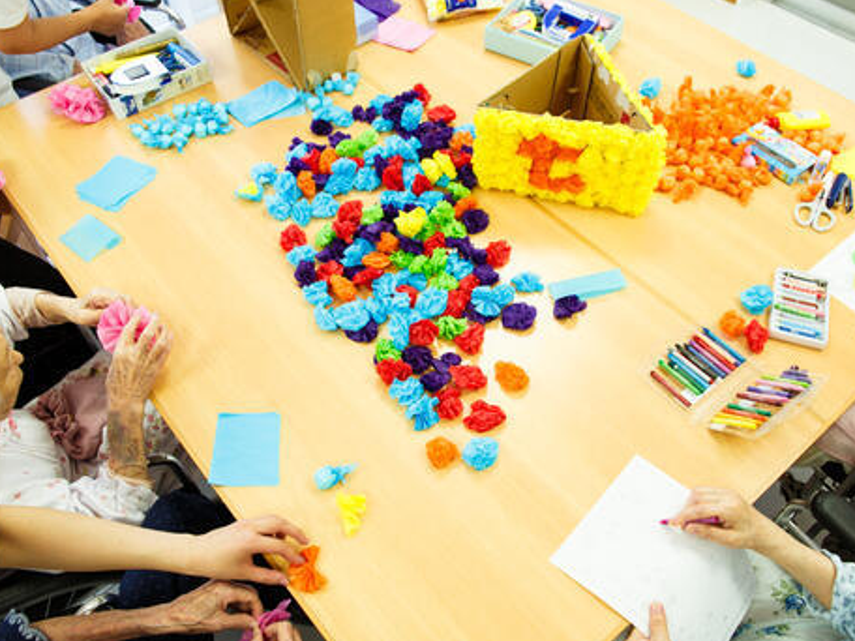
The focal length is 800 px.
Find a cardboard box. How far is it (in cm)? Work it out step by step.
Location: (570, 134)
Edge pixels: (477, 115), (664, 152)
Apparent size = √((664 - 477)² + (152 - 115)²) = 191 px
True size ≈ 29.8 cm
Distance = focal length × true size / apparent size = 800 × 29.8 / 191 = 124.8 cm
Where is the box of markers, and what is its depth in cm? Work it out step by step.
Location: (760, 400)
Edge pixels: (705, 422), (822, 377)
Apparent size = √((822 - 705)² + (422 - 377)²) = 125 px
True size ≈ 16.1 cm
Distance = focal length × true size / apparent size = 800 × 16.1 / 125 = 103.0 cm
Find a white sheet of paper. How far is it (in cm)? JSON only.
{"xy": [660, 568], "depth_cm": 94.5}
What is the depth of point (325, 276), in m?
1.194
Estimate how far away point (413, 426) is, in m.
1.054
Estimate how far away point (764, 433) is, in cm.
104.6
